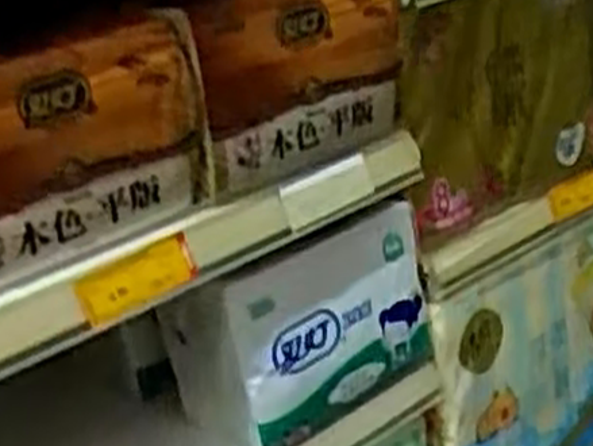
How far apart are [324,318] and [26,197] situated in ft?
0.964

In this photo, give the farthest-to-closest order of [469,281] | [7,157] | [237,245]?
[469,281]
[237,245]
[7,157]

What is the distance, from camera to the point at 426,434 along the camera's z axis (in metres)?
1.079

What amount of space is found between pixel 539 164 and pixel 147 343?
431 mm

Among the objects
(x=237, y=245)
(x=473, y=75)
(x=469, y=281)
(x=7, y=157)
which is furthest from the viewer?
(x=469, y=281)

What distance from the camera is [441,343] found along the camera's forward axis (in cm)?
105.5

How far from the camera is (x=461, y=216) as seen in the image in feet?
3.405

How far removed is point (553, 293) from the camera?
1145 millimetres

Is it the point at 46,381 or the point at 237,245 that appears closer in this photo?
the point at 237,245

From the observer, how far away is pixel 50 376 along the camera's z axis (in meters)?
1.077

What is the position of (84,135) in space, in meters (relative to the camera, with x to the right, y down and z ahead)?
(-0.153, -0.063, 0.804)

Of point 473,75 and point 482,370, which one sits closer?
point 473,75

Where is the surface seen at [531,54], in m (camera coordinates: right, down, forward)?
(0.225, -0.161, 1.026)

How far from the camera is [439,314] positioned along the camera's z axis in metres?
1.049

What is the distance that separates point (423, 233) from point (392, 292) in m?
0.065

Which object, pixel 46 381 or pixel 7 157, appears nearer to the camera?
pixel 7 157

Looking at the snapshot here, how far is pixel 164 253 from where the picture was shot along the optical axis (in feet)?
2.732

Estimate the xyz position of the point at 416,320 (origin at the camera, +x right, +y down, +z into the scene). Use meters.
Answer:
(0.115, 0.094, 1.023)

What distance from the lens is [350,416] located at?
988 millimetres

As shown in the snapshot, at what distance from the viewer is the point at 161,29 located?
795mm

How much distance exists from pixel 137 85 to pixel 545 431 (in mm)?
632

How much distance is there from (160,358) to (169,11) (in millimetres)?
358

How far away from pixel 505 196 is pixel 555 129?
0.094m
